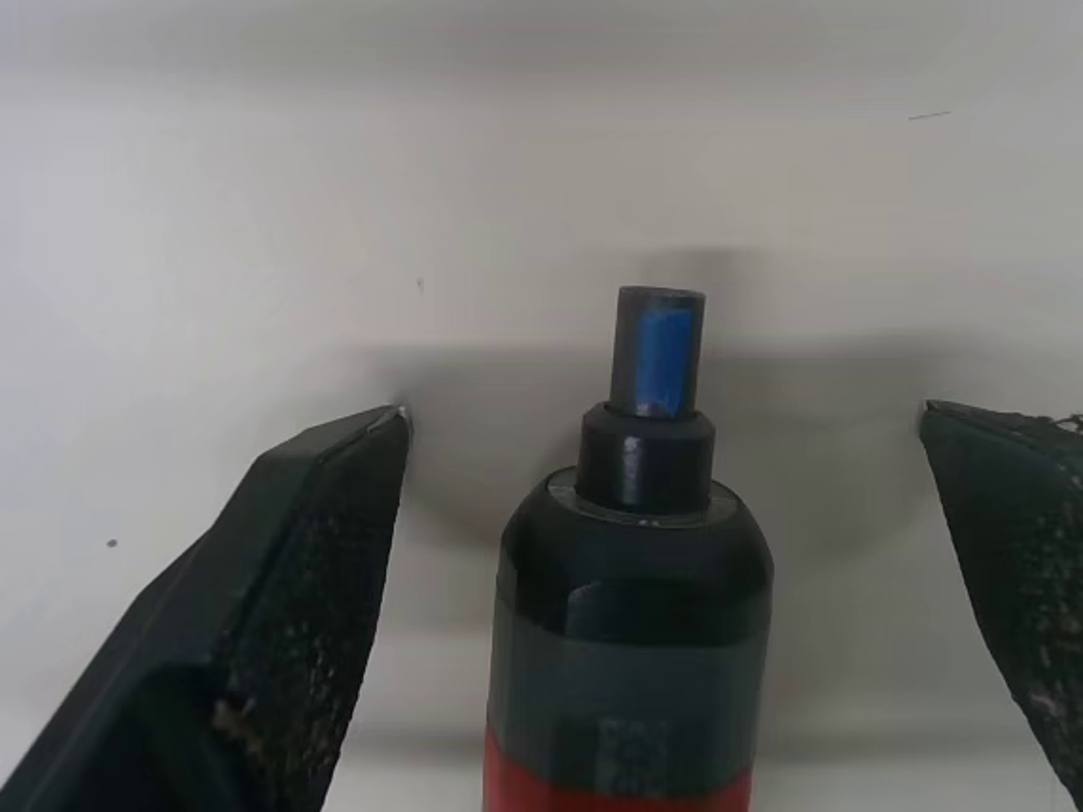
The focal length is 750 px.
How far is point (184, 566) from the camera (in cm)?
6.3
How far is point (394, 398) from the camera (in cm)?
10.3
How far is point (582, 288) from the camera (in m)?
0.101
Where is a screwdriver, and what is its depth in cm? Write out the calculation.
Location: (637, 604)
Opposite edges: (501, 544), (771, 564)
Size in the image = sqrt((771 - 501)**2 + (564 - 544)**2) = 271 px
Actual size ~ 3.1 cm
Depth = focal length * actual size / size in the image = 750 * 3.1 / 271 = 8.6 cm
